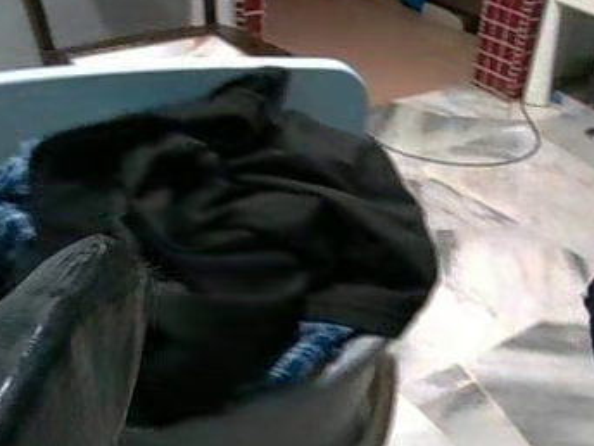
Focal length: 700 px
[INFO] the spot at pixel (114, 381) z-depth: 9 cm
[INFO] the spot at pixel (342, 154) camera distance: 51 cm
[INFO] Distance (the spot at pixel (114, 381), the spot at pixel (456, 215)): 155 cm
